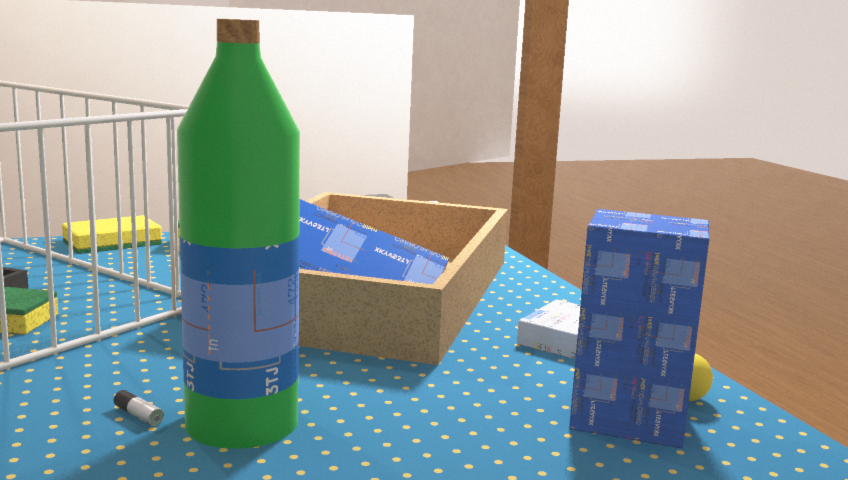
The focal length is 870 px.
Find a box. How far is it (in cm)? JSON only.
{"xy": [638, 325], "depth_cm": 67.1}
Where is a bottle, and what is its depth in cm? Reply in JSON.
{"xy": [239, 249], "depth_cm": 61.5}
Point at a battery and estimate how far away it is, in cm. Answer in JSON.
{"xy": [138, 407], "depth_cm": 68.6}
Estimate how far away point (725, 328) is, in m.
2.945
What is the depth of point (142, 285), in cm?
102.4
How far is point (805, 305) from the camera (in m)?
3.232
